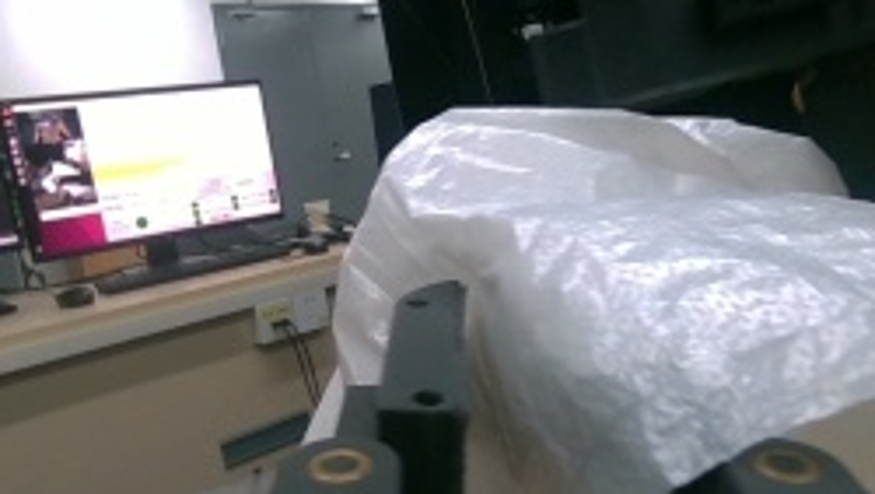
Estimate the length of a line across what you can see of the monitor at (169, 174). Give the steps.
Real size ≈ 57.6 cm
Endpoints: (17, 187), (275, 166)
Size in the image = sqrt((275 - 17)^2 + (187 - 166)^2) = 259 px
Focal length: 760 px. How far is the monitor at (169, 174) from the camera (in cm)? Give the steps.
Depth = focal length * real size / size in the image = 760 * 57.6 / 259 = 169.0 cm
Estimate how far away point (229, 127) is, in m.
1.833
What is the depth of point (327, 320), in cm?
165.4
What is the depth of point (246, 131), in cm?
186.1
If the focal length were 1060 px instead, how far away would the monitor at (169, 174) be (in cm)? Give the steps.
Depth = focal length * real size / size in the image = 1060 * 57.6 / 259 = 235.7 cm
